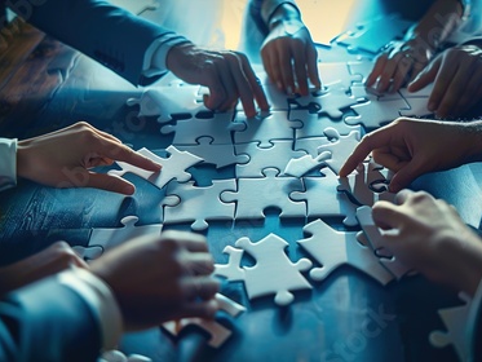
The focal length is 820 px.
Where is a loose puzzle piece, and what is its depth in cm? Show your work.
Location: (340, 252)
Edges: (304, 233), (393, 277)
Size in the image = √((393 - 304)² + (277 - 233)²) = 99 px
Real size ≈ 11.5 cm
Depth = focal length · real size / size in the image = 820 · 11.5 / 99 = 95.3 cm
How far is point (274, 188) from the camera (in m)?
1.053
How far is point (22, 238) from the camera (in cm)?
99.3
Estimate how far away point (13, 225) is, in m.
1.012
